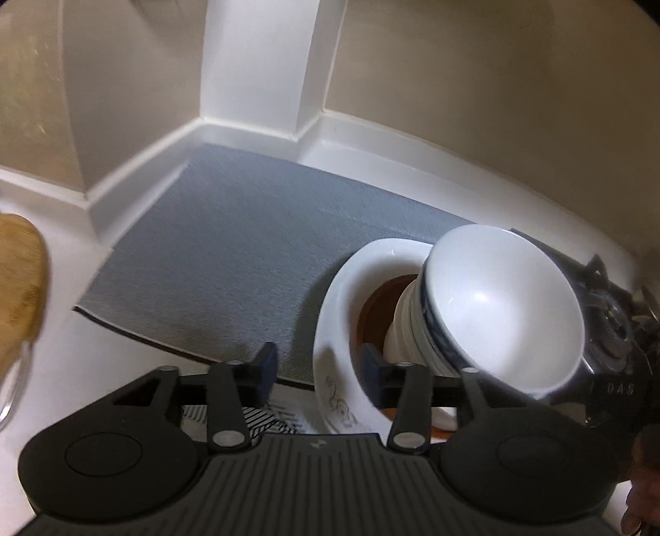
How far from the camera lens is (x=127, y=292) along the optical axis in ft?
0.756

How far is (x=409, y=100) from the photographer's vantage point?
0.444 metres

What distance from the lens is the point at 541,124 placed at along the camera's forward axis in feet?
1.281

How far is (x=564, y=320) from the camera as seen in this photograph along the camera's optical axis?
0.148 m

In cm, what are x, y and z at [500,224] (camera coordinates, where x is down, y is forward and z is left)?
(-8.6, 45.3, -29.8)

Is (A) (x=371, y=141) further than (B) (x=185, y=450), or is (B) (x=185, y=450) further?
(A) (x=371, y=141)

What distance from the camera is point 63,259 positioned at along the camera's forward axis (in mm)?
243

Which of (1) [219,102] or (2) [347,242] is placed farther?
(1) [219,102]

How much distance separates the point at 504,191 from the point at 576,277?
0.209 m

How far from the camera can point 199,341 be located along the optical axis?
0.222 m

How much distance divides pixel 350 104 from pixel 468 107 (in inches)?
8.17

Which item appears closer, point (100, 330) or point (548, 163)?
point (100, 330)

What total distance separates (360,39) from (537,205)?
44.2cm

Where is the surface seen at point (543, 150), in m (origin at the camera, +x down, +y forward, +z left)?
(-0.229, 0.421, -0.400)

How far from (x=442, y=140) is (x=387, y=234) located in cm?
26.4

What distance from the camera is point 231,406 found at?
7.3 cm

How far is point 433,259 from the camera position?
0.158 m

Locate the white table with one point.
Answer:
(62, 371)
